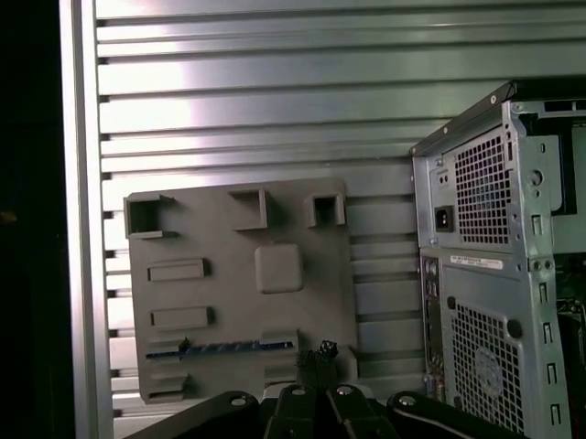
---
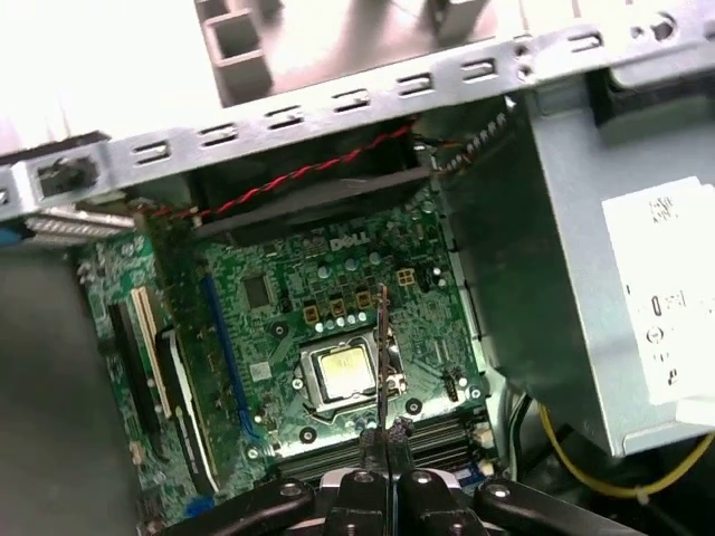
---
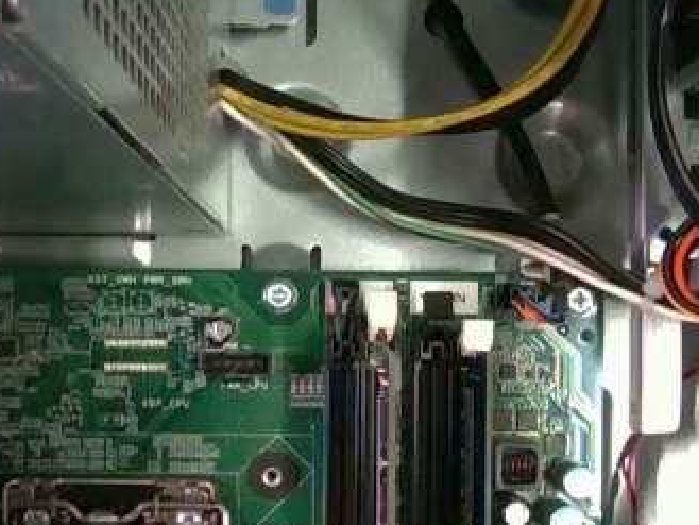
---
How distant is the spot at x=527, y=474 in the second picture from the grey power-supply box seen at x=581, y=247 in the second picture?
8.8 in.
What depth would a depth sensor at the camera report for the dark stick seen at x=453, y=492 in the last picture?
7.4 in.
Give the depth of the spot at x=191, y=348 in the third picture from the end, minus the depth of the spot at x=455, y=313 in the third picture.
5.7 in.
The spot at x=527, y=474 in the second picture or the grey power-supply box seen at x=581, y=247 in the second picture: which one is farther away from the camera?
The spot at x=527, y=474 in the second picture.
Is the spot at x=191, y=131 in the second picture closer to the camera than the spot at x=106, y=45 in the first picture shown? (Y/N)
Y.
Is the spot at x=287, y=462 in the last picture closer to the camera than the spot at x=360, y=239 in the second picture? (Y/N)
Y.
